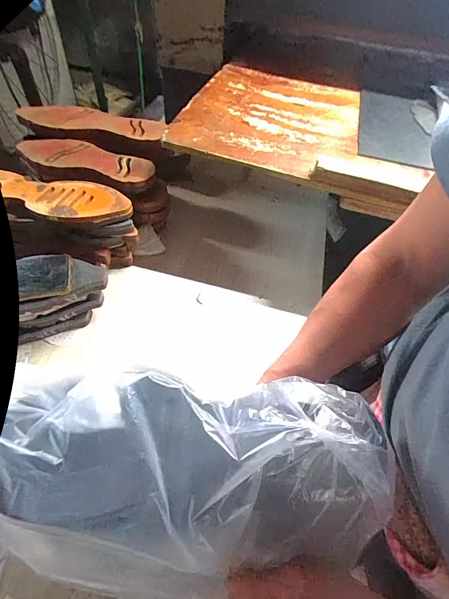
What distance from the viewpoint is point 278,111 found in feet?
2.209

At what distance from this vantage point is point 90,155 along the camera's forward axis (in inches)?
25.40

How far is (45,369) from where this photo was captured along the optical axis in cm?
50.8

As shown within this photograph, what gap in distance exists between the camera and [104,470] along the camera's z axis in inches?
7.63

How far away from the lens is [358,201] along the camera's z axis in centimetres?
54.2

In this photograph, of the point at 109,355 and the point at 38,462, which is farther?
the point at 109,355

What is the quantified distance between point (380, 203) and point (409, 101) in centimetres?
36.6

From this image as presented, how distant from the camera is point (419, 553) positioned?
252mm

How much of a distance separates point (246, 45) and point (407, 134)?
62.5cm

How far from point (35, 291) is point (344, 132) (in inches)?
24.38

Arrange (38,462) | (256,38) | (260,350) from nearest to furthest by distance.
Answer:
(38,462)
(260,350)
(256,38)

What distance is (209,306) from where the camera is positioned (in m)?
0.613

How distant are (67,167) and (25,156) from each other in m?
0.095

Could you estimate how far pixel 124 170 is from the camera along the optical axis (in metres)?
0.617

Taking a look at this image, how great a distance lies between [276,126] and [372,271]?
0.449 m

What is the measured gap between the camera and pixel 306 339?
357 millimetres

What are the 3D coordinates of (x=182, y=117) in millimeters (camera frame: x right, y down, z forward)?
(-80, -351, 633)

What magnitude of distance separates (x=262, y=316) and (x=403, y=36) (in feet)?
2.484

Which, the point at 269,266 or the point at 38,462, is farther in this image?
the point at 269,266

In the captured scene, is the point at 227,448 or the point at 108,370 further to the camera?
the point at 108,370

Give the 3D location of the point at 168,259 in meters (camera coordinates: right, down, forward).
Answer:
(-0.114, -0.081, 0.665)

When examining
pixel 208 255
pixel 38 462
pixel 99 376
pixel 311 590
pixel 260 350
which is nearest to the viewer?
pixel 38 462

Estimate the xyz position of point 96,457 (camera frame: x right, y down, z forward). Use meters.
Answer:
(-0.076, 0.094, 0.196)
